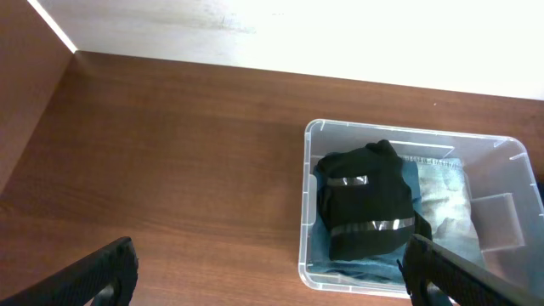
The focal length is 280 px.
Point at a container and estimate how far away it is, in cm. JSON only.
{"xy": [501, 184], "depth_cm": 51.0}
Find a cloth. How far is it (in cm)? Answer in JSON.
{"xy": [443, 186], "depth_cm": 52.9}
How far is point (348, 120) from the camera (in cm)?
65.3
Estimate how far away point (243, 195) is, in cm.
57.7
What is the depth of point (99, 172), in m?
0.589
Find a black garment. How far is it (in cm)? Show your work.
Position in the image: (376, 201)
Edge pixels: (352, 150), (383, 254)
Apparent span = sqrt((383 - 352)^2 + (254 - 150)^2) = 109 px
True span ≈ 17.4 cm
Distance from the camera = focal length * true span / apparent span = 280 * 17.4 / 109 = 44.7 cm
